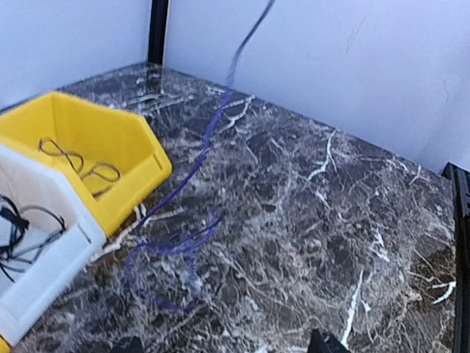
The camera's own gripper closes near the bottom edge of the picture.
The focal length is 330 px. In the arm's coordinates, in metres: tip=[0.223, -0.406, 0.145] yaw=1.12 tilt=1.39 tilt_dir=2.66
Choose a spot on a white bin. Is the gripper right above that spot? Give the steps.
White bin: pixel (11, 306)
Where the gripper would land: below the image
Error right in the image: about -0.130 m
Error up in the image: about 0.053 m
Image right, in the arm's axes = (cos(yaw), sin(yaw)) = (cos(1.12), sin(1.12)) = (0.436, 0.900)
Image up, in the arm's axes = (-sin(yaw), cos(yaw)) = (-0.900, 0.436)
Move = error right * image right + error up * image up = -0.130 * (0.436, 0.900) + 0.053 * (-0.900, 0.436) = (-0.104, -0.094) m
Goal = tip + move = (0.223, -0.406) + (-0.104, -0.094) = (0.119, -0.500) m
Length of the move = sqrt((-0.104)^2 + (-0.094)^2) = 0.140 m
Lined up (within 0.02 m)? 0.140 >= 0.02, so no
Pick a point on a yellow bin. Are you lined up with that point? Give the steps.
Yellow bin: pixel (107, 151)
Where the gripper would land: below the image
Error right in the image: about -0.119 m
Error up in the image: about 0.273 m
Image right, in the arm's axes = (cos(yaw), sin(yaw)) = (cos(1.12), sin(1.12)) = (0.436, 0.900)
Image up, in the arm's axes = (-sin(yaw), cos(yaw)) = (-0.900, 0.436)
Move = error right * image right + error up * image up = -0.119 * (0.436, 0.900) + 0.273 * (-0.900, 0.436) = (-0.298, 0.012) m
Goal = tip + move = (0.223, -0.406) + (-0.298, 0.012) = (-0.075, -0.394) m
Length of the move = sqrt((-0.298)^2 + 0.012^2) = 0.298 m
Lined up (within 0.02 m)? 0.298 >= 0.02, so no
